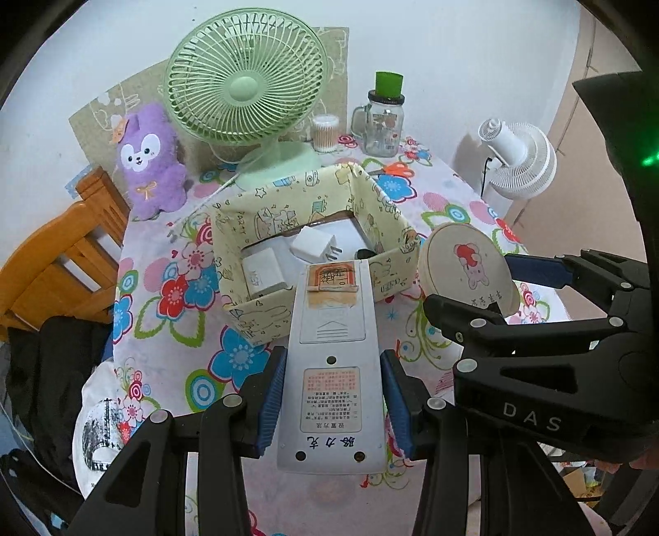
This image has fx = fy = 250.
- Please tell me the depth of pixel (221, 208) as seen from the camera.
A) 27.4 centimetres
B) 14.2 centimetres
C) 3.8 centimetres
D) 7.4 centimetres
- A)
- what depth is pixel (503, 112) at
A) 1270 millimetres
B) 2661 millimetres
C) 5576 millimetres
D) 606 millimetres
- D)
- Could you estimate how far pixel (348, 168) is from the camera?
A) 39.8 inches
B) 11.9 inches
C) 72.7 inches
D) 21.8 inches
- B)
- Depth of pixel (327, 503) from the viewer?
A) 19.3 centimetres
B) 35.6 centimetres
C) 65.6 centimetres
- A)
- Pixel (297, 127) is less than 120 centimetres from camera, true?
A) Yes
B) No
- A)
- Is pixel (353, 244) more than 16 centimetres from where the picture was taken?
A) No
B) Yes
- B)
